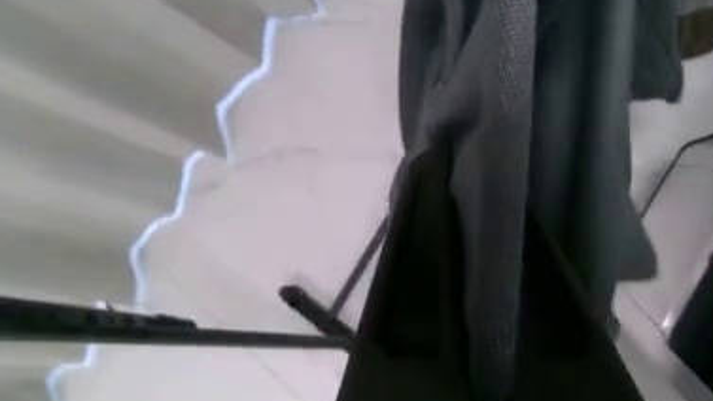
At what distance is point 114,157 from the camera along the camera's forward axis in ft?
4.424

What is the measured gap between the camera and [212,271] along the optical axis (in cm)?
142.2

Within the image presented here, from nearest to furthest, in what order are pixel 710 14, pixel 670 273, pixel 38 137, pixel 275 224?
pixel 670 273 → pixel 710 14 → pixel 38 137 → pixel 275 224

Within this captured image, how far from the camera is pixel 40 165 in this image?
123.9 centimetres

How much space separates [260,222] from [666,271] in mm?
877

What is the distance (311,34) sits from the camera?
1.449m

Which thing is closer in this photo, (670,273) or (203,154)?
(670,273)

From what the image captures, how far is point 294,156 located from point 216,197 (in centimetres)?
22.0

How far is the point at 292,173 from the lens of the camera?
1.386 metres

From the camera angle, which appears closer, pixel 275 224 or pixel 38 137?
pixel 38 137

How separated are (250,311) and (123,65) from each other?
0.572 meters

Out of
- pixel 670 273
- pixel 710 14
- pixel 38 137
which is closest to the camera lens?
pixel 670 273

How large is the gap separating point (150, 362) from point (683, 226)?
1153mm

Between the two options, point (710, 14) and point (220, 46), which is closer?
point (710, 14)

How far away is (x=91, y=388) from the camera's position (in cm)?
148.9

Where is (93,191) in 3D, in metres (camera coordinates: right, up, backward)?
(-0.552, 0.019, -1.342)

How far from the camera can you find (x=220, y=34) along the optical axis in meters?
1.363

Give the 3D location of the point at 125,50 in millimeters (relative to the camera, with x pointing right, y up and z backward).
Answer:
(-459, 302, -1258)

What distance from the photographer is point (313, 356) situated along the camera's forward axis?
4.097 ft

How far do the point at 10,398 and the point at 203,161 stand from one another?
681 mm

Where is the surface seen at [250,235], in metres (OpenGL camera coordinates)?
(-0.232, -0.078, -1.399)

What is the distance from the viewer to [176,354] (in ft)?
4.604

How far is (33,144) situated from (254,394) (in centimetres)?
65.2
